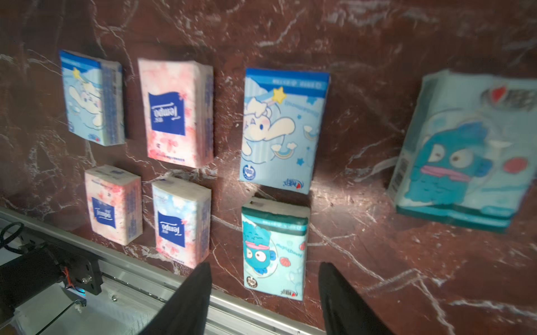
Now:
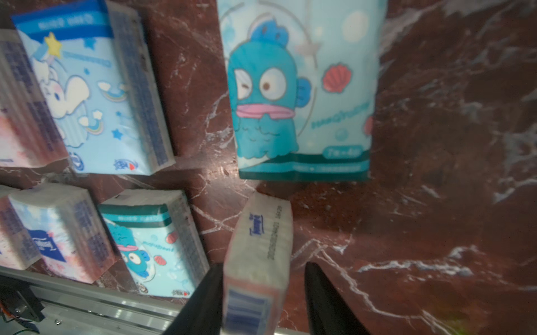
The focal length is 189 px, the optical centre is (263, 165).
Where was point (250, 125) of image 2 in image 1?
[429, 179]
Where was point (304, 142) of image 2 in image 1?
[469, 199]
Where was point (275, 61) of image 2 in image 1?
[470, 145]
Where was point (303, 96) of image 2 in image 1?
[483, 170]
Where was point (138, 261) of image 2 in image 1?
[263, 259]
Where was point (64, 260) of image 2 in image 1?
[183, 245]
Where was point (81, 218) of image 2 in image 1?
[204, 213]
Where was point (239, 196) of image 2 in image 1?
[356, 221]
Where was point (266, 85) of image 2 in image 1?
[456, 157]
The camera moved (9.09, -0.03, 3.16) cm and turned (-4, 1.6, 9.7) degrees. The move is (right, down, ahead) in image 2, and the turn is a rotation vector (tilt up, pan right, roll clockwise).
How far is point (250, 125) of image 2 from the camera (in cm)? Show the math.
In image 1: (429, 179)
Lens distortion: small
Without the rotation = (429, 179) rotated by (4, -1.6, -9.7) degrees = (419, 139)
Shift in x = 419 - 250 = 169 px
Pixels from centre = 419 - 263 = 156 px
Depth = (focal length * move right - pixels from centre * move ahead) / shift = (189 * 9.09 - 156 * 3.16) / 169 = (1718.01 - 492.96) / 169 = 1225.05 / 169 = 7.2 cm
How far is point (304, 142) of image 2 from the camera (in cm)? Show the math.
In image 1: (469, 199)
Lens distortion: small
Without the rotation = (469, 199) rotated by (4, -1.6, -9.7) degrees = (459, 151)
Shift in x = 459 - 304 = 155 px
Pixels from centre = 459 - 263 = 196 px
Depth = (focal length * move right - pixels from centre * move ahead) / shift = (189 * 9.09 - 196 * 3.16) / 155 = (1718.01 - 619.36) / 155 = 1098.65 / 155 = 7.1 cm
